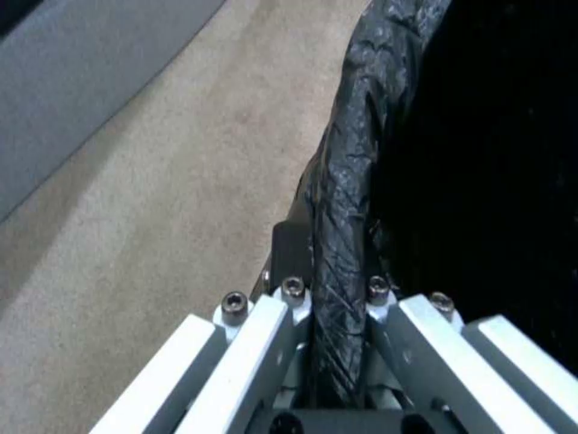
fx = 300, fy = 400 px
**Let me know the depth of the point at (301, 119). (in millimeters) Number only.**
612

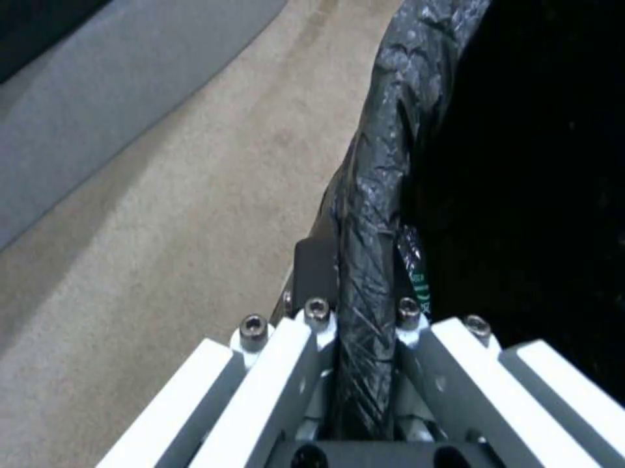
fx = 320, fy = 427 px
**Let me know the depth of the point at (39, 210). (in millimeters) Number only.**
484

